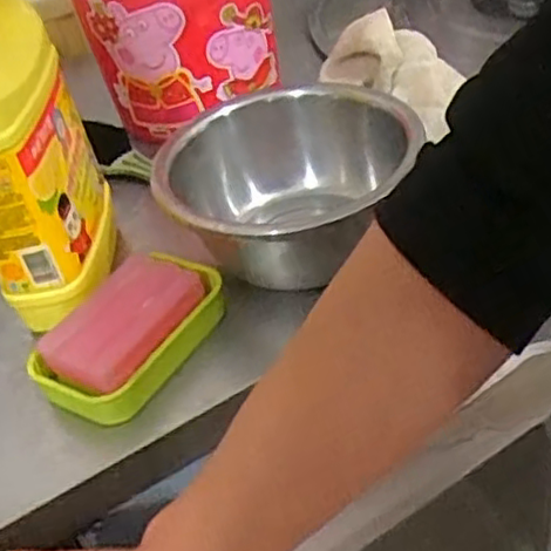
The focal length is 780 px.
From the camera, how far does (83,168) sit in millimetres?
586

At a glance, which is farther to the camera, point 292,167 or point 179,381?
point 292,167

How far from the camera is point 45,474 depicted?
47.7cm

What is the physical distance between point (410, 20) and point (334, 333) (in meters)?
0.70

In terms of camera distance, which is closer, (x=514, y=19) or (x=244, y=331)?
(x=244, y=331)

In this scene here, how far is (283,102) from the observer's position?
2.092ft

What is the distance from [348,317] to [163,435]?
196 mm

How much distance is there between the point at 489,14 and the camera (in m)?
0.85

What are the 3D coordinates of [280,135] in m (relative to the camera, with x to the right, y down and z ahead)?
(0.005, -0.117, 0.647)

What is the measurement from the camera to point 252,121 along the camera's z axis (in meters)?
0.64

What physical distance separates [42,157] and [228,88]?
0.826 ft

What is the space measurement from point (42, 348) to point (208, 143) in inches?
8.37

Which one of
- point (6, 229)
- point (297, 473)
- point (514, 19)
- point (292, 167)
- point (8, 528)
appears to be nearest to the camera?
point (297, 473)

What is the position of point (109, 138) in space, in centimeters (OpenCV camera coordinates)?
(-15.1, -12.5, 71.6)

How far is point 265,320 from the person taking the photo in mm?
560

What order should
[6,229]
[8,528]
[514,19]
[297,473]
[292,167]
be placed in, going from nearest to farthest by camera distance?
[297,473], [8,528], [6,229], [292,167], [514,19]

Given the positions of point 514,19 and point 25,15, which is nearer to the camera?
point 25,15

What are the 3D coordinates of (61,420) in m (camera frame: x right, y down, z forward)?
(-0.135, 0.091, 0.498)

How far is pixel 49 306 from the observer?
0.56 meters

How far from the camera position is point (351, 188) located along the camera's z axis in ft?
2.05

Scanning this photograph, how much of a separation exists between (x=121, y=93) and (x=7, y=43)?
0.22 meters

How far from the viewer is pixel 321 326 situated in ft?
1.18

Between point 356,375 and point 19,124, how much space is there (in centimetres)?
28.1
